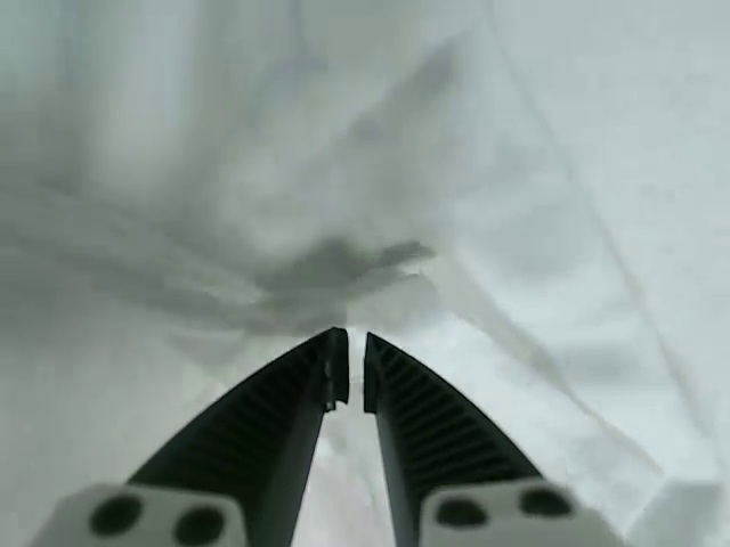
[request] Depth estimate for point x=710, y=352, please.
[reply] Close to 16.0 cm.
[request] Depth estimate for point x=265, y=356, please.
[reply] Close to 15.5 cm.
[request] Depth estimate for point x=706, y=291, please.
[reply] Close to 15.4 cm.
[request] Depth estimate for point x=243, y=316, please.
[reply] Close to 15.1 cm.
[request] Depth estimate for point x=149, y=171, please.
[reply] Close to 13.7 cm.
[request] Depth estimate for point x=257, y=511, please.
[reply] Close to 7.7 cm.
